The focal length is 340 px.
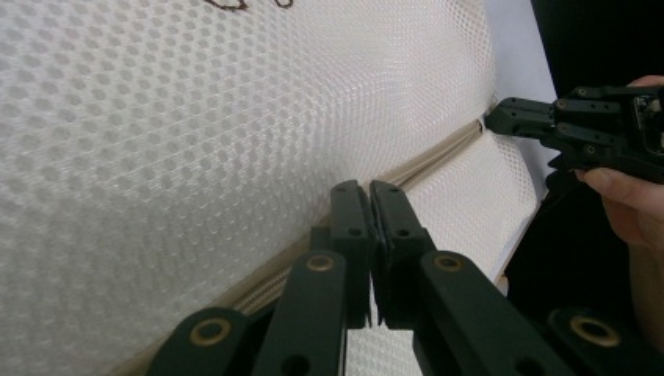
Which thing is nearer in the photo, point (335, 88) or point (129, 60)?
point (129, 60)

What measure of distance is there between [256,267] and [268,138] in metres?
0.044

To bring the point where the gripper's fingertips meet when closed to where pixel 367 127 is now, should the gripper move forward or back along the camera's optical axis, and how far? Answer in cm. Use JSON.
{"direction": "forward", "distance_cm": 4.1}

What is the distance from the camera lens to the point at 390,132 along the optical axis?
0.168 metres

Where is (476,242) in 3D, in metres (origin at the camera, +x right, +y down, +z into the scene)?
(0.090, 0.034, 0.212)

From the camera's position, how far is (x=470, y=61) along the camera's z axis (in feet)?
0.759

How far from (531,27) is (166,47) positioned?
0.397 metres

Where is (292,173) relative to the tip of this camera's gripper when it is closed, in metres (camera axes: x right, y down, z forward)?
(-0.024, -0.013, 0.008)

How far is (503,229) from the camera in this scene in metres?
0.234

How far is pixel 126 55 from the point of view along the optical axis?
0.089m

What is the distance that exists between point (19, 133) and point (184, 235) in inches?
1.68

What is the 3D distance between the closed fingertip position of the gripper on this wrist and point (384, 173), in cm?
5.3

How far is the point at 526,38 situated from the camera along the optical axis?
13.61 inches

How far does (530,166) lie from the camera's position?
0.290 metres

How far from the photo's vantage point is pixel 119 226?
3.34 inches

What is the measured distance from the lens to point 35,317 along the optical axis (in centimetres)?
7.3

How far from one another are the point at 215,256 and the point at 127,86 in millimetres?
52

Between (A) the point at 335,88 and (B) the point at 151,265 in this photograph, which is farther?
(A) the point at 335,88

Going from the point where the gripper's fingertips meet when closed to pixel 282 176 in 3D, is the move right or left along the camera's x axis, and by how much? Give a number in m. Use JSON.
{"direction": "left", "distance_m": 0.027}

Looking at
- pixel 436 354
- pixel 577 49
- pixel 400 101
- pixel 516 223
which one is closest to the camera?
pixel 436 354

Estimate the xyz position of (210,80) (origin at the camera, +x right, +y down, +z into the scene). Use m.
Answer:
(-0.037, -0.033, 0.104)

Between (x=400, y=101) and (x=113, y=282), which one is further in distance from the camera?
(x=400, y=101)

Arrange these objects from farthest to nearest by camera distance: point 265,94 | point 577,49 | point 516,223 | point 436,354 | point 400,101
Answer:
point 577,49, point 516,223, point 400,101, point 265,94, point 436,354

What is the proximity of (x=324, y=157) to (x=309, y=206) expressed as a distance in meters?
0.026

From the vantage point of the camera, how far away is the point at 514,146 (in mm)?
255

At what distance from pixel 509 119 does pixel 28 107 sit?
251mm

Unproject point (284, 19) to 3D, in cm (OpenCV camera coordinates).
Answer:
(-1.8, -6.3, 12.7)
